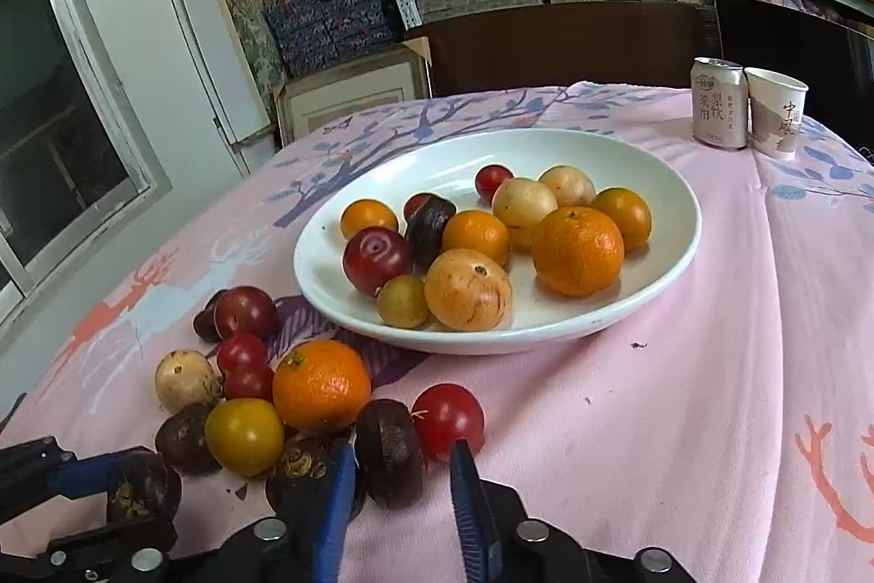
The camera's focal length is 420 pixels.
- If the red cherry tomato at pixel (448, 420) got shoved toward the yellow-green round fruit at pixel (244, 436), would it move to the right from the camera's view?
- no
- Which way, leftward or rightward in the camera's view, must the red cherry tomato at pixel (448, 420) be slid to knock into the yellow-green round fruit at pixel (244, 436)?
- leftward
